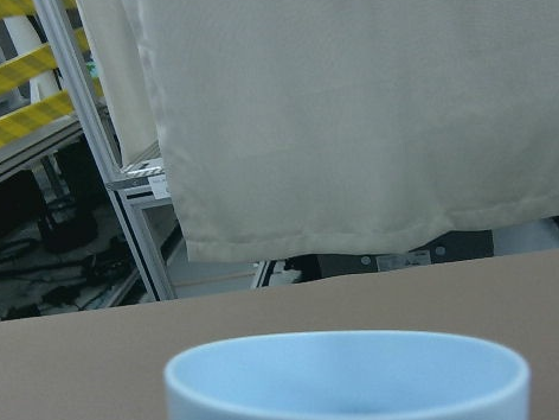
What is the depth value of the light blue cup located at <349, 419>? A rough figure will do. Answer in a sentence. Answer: The light blue cup located at <349, 419> sits about 5 in away.
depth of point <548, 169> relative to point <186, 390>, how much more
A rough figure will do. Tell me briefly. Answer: 33 in more distance.
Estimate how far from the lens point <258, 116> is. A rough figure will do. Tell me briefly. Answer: Looks like 41 in.
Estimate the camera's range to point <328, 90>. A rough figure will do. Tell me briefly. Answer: Estimated at 40 in.
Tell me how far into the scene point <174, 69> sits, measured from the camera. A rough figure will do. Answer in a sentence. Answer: Its depth is about 41 in.
